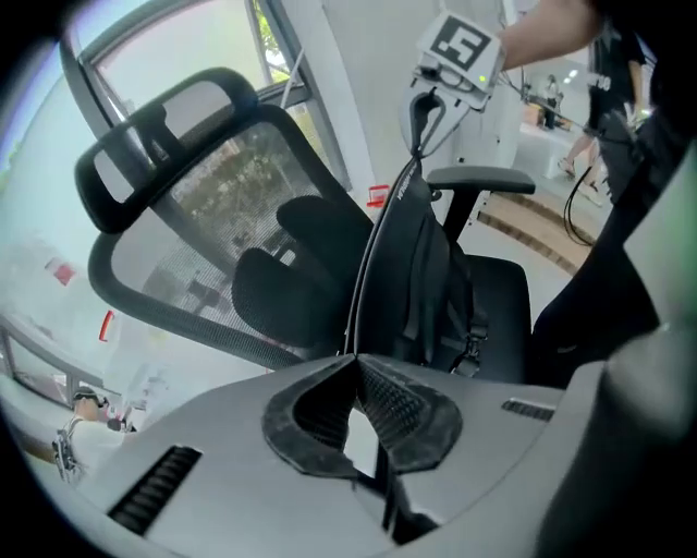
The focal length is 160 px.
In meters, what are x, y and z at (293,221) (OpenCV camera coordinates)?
(-0.117, -0.113, 0.314)

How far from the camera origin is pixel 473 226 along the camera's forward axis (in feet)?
3.388

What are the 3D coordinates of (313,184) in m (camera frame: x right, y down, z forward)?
(-0.088, -0.215, 0.346)

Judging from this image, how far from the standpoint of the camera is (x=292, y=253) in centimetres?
31.0

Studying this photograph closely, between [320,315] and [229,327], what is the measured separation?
0.179 metres

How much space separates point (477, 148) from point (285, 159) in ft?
3.040

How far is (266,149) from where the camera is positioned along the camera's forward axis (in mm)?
272

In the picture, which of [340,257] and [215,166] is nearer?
[215,166]

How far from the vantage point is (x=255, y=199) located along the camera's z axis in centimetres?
26.7

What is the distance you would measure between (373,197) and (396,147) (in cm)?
25.5

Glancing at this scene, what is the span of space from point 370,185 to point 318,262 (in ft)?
2.477

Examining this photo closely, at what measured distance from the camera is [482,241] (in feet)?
3.117

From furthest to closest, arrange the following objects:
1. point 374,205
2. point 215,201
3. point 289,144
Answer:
point 374,205 > point 289,144 > point 215,201

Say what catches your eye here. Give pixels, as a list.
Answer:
- seat (510, 310)

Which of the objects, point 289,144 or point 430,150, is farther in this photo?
point 289,144

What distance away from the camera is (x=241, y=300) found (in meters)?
0.245

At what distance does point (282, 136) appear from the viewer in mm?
290

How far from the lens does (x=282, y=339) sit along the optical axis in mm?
287
